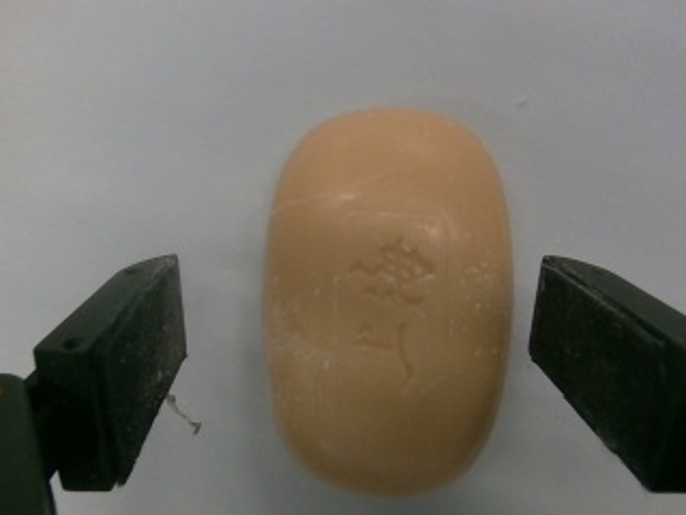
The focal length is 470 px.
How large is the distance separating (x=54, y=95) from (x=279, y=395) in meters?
0.101

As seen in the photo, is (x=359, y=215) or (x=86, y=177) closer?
(x=359, y=215)

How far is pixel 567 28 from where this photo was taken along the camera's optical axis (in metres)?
0.117

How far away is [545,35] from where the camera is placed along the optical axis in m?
0.117

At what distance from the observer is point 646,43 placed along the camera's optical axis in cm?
11.7

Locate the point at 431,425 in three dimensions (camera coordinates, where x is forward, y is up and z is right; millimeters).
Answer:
(99, -36, 19)

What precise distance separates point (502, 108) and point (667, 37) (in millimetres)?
42

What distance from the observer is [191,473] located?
0.415ft

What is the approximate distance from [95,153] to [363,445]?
102 millimetres

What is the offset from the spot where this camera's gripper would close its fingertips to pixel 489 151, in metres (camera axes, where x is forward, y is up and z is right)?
(0.007, 0.033, 0.034)

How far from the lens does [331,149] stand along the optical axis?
99 mm

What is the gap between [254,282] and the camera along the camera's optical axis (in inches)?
4.85

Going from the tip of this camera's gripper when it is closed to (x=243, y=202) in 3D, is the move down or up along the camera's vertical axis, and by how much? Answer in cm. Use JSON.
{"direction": "up", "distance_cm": 2.1}

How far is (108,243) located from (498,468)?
4.74 inches

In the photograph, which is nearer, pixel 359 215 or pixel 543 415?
pixel 359 215

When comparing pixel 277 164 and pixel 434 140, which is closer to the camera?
pixel 434 140

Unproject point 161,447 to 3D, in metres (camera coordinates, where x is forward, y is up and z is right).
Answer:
(0.126, -0.053, -0.050)

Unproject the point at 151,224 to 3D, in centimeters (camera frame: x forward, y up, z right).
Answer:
(12.3, 0.9, -5.2)

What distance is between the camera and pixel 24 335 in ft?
0.415

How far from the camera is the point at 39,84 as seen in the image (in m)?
0.123

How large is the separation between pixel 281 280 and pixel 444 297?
34 mm

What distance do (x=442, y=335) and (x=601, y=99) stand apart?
7.3 cm

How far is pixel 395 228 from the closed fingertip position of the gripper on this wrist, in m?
0.022

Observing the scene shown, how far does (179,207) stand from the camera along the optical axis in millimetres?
123

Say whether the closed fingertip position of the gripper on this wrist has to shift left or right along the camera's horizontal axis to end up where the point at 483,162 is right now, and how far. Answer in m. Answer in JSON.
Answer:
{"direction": "right", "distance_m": 0.028}
